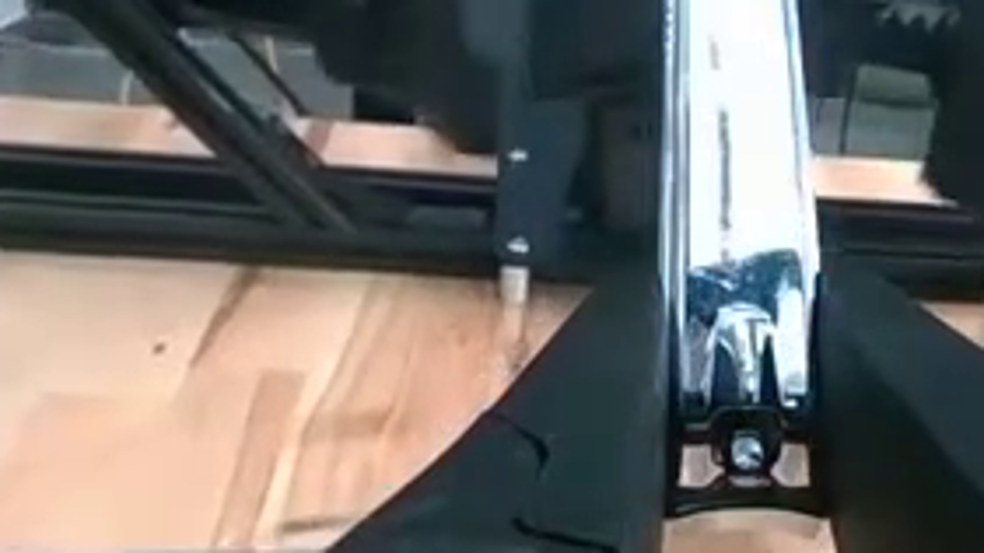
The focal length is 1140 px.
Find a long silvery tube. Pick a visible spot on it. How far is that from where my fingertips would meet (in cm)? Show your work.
Where the fingertips would meet: at (748, 305), depth ≈ 10.9 cm
Long silvery tube: at (733, 82), depth ≈ 10.5 cm
Forward = object depth − fingertip depth = 10.5 − 10.9 = -0.4 cm
Right of the fingertips ≈ -0.2 cm
Down from the fingertips ≈ -2.1 cm
Straight-line distance = √(forward² + right² + down²) = √((-0.4)² + (-0.2)² + (-2.1)²) = 2.1 cm
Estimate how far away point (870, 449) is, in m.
0.08
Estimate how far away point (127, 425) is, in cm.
38.8
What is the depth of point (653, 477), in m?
0.07
